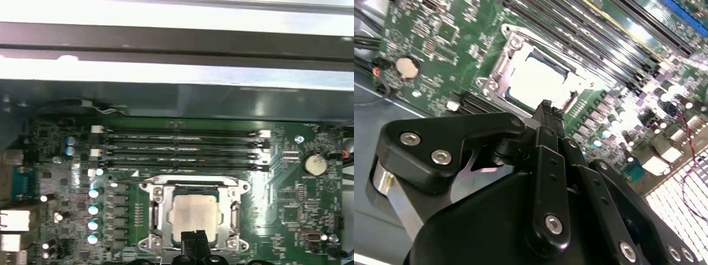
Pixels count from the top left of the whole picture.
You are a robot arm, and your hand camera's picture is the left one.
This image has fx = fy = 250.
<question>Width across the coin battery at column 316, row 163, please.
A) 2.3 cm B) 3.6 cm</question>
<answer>A)</answer>
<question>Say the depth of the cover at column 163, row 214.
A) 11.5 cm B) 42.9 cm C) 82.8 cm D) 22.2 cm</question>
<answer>D)</answer>
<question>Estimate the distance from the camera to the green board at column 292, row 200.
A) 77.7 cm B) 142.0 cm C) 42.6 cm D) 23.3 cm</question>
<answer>D)</answer>
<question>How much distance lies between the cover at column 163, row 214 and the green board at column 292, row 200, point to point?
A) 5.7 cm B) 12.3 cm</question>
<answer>B)</answer>
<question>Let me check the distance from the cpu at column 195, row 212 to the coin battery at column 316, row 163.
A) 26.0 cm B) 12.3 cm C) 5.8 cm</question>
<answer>B)</answer>
